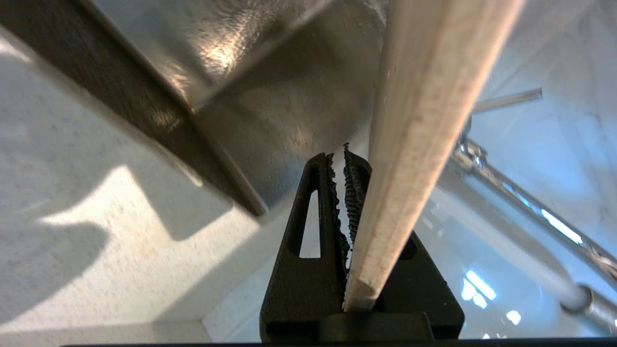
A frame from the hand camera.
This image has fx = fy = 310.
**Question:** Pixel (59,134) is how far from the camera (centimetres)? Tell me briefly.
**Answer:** About 15.1 centimetres from the camera.

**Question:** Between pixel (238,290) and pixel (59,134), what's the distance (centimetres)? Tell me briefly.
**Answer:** ~35.1 centimetres

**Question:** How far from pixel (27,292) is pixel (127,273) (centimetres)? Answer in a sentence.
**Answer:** It's about 6.5 centimetres.

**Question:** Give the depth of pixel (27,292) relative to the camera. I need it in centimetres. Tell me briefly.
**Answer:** Estimated at 20.3 centimetres.

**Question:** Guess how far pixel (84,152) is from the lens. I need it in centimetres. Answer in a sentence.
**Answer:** That's 16.5 centimetres.

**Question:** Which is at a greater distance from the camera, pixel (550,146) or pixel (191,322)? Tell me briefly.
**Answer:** Pixel (550,146).

